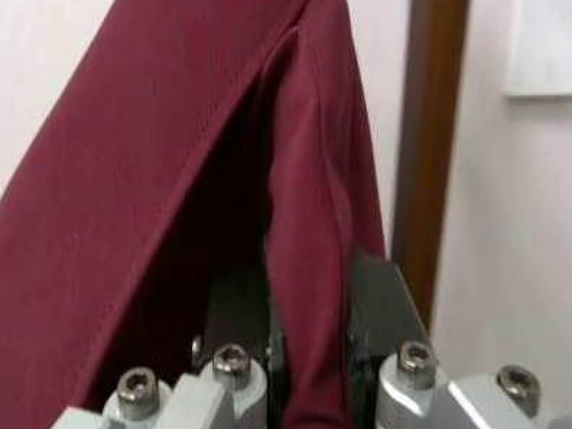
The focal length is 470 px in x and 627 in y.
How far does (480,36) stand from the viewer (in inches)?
20.60

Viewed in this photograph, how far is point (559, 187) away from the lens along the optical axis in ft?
1.85

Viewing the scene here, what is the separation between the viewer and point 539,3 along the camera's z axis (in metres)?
0.52

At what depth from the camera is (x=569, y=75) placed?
21.19 inches

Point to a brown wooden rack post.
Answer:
(435, 98)

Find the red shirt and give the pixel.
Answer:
[182,187]

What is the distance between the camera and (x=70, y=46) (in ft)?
1.58

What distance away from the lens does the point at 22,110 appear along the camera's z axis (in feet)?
1.61

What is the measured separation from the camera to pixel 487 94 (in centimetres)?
53.8

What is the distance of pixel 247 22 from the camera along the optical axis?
0.417ft
